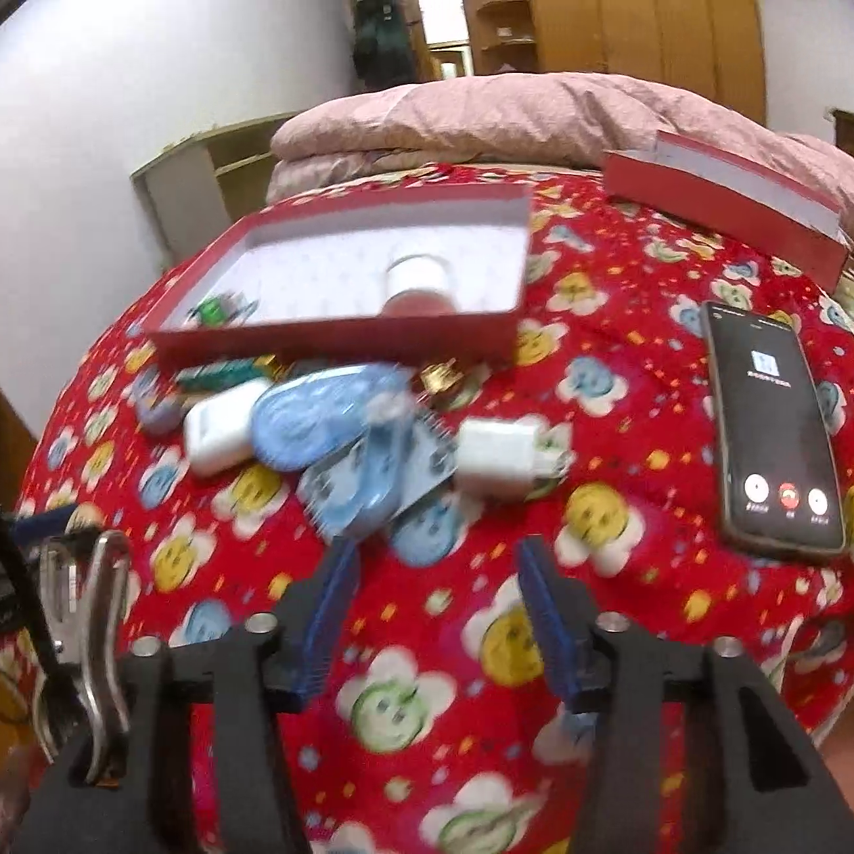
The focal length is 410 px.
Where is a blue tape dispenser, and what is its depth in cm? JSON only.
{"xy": [313, 416], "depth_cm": 17.9}
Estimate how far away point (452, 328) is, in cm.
19.0
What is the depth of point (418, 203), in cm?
29.8
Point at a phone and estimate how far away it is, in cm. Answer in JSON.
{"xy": [780, 491], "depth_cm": 13.4}
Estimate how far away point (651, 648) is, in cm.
6.5
